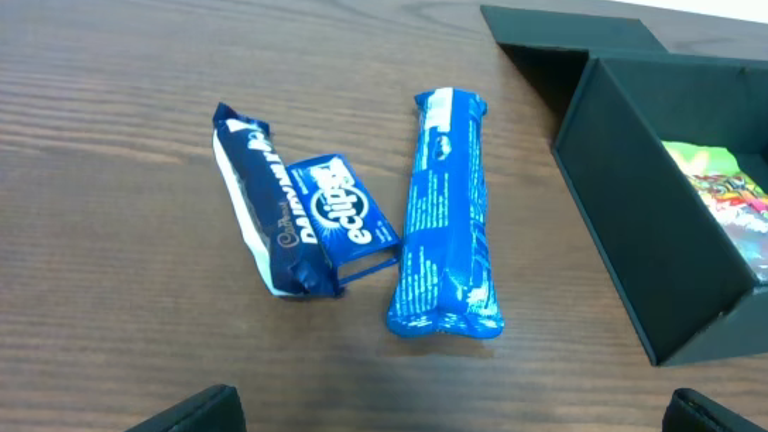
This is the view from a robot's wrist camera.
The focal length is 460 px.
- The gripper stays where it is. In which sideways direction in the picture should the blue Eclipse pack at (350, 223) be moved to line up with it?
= right
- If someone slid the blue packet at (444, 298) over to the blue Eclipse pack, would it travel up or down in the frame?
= up
